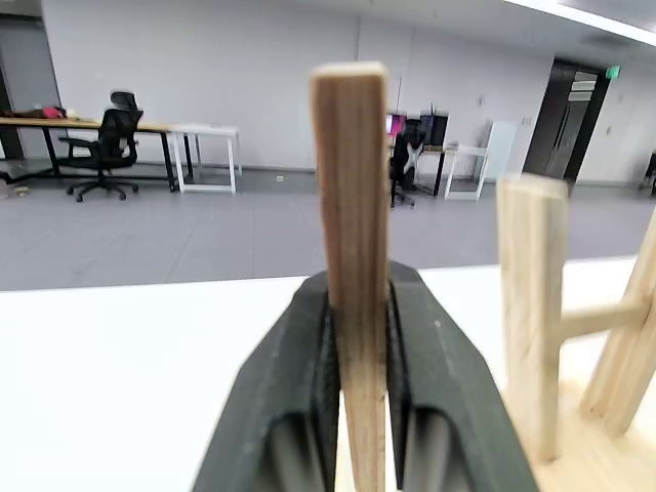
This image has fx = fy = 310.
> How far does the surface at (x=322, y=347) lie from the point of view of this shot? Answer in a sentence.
Along the camera's viewing axis, the surface at (x=322, y=347) is 6.3 cm out.
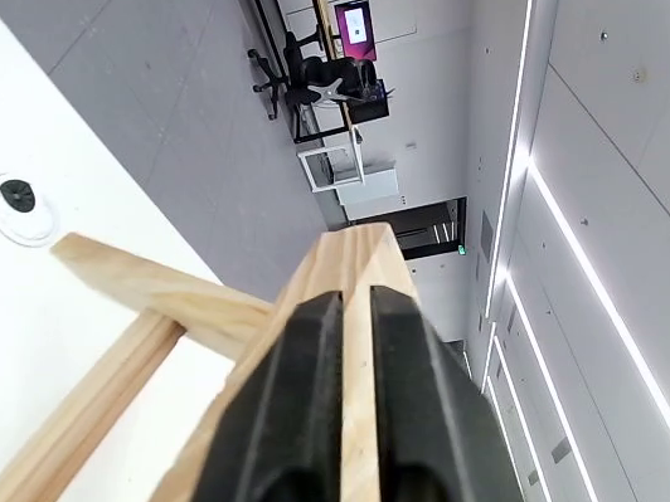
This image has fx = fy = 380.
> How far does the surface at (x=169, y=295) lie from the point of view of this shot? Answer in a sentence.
Along the camera's viewing axis, the surface at (x=169, y=295) is 15.4 cm out.
